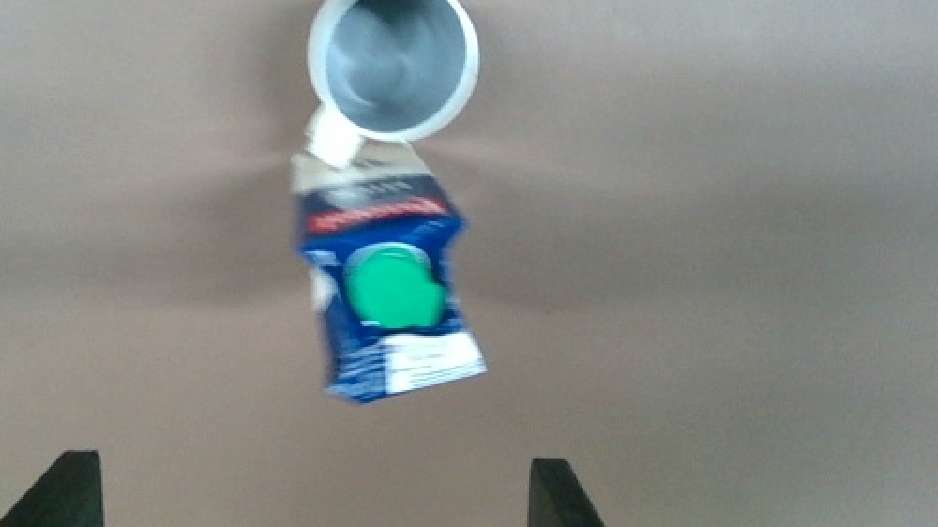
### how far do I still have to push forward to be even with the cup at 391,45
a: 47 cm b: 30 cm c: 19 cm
b

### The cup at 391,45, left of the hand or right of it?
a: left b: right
b

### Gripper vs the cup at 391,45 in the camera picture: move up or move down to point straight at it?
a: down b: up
b

